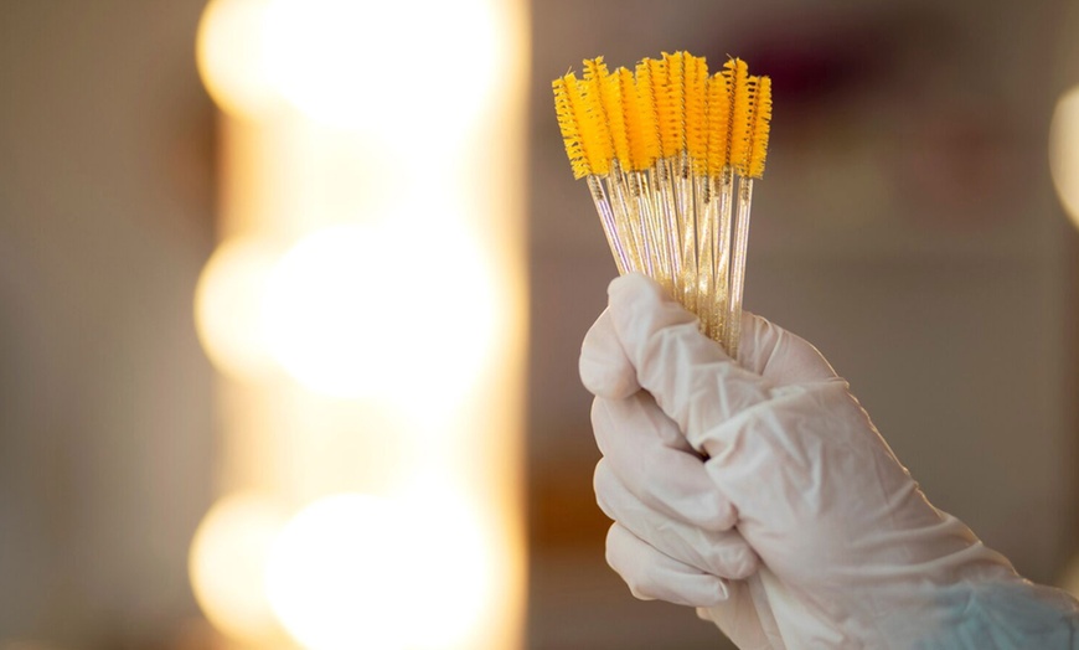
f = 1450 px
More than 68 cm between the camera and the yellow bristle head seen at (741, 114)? no
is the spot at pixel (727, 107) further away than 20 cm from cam yes
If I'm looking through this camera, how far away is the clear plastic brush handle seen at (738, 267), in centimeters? 32.3
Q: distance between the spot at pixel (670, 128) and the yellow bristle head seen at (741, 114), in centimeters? 1.7
